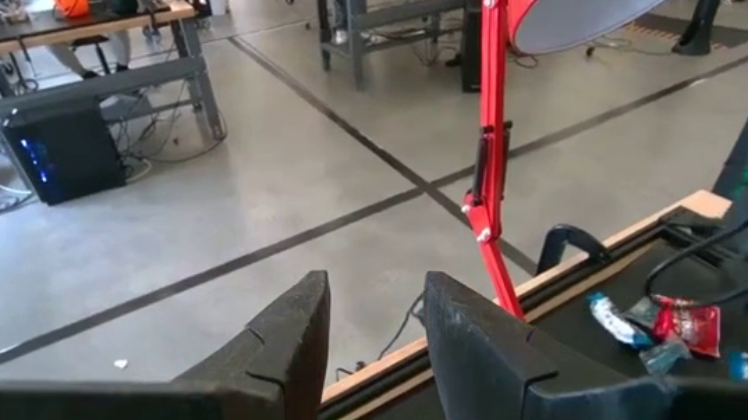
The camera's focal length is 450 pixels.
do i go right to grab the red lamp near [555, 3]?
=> Yep
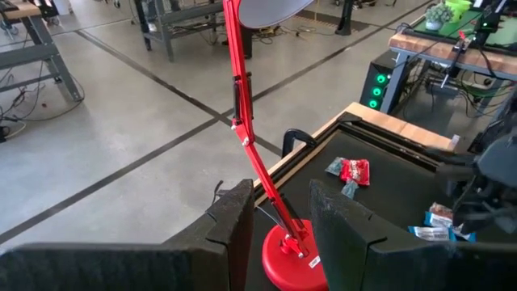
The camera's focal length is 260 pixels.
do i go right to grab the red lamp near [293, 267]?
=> Yep
